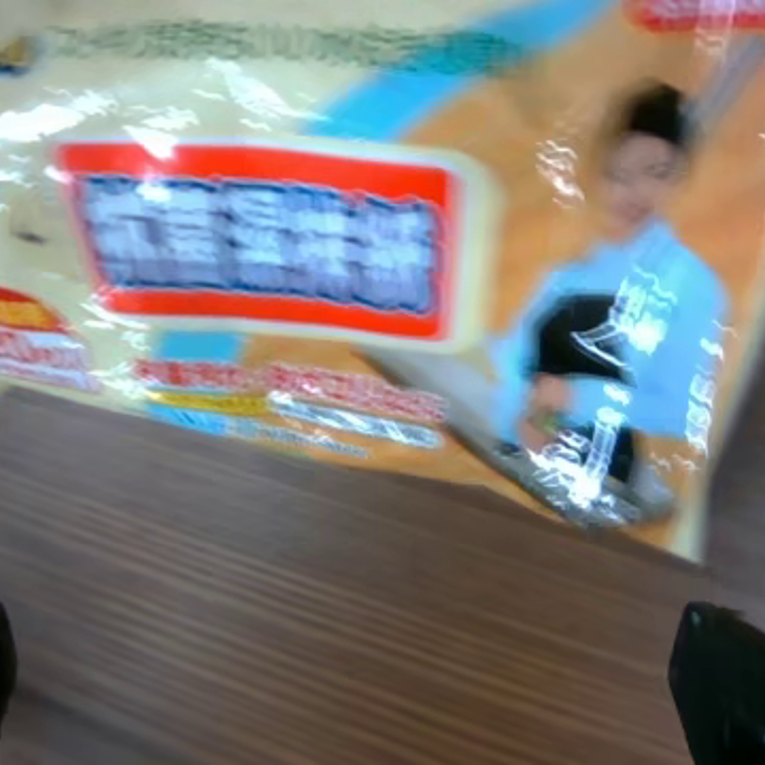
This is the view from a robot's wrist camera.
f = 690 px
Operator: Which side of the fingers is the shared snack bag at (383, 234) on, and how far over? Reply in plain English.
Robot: It comes to 0.8 cm right.
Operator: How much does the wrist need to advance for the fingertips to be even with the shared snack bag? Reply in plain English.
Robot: Roughly 6.5 cm ahead of the tips.
